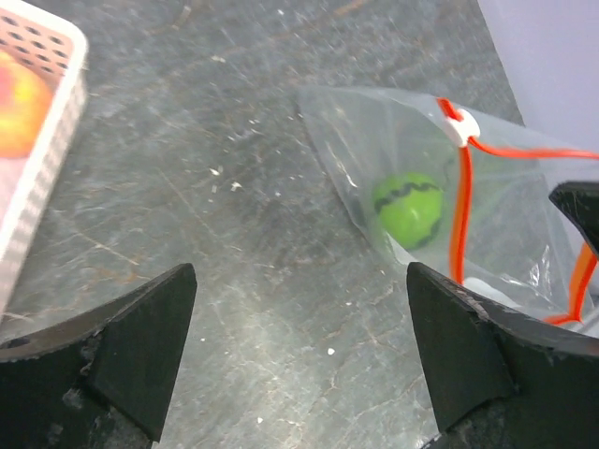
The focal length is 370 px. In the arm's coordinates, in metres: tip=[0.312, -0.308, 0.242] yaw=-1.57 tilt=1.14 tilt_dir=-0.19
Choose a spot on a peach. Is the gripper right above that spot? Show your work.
Peach: at (25, 97)
Where the gripper would land: (210, 292)
Offset right in the image ≈ -0.149 m
Offset up in the image ≈ 0.132 m
Image right, in the arm's axes = (cos(yaw), sin(yaw)) = (cos(-1.57), sin(-1.57)) = (0.001, -1.000)
Image up, in the arm's axes = (-sin(yaw), cos(yaw)) = (1.000, 0.001)
Move = offset right · image right + offset up · image up = -0.149 · (0.001, -1.000) + 0.132 · (1.000, 0.001) = (0.132, 0.149) m
Goal = tip + move = (0.312, -0.308) + (0.132, 0.149) = (0.444, -0.159) m
Distance to move = √(0.132² + 0.149²) = 0.199 m
Lined up (within 0.02 m)? 0.199 ≥ 0.02, so no
